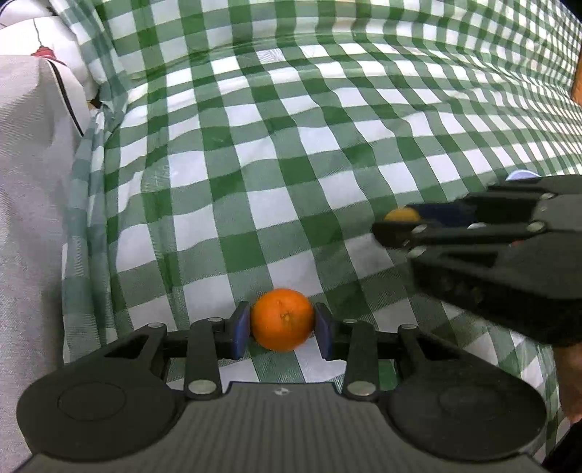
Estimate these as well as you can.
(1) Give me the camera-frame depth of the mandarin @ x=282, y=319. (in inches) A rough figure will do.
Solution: 5 in
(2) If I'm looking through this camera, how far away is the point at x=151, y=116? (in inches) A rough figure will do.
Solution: 10 in
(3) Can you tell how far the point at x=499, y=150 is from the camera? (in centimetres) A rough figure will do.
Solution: 26 cm
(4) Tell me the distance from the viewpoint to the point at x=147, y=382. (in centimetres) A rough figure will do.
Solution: 6 cm
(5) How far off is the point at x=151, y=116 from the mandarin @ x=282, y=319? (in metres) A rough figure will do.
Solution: 0.26 m
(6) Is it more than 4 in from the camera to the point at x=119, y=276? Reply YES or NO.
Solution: YES
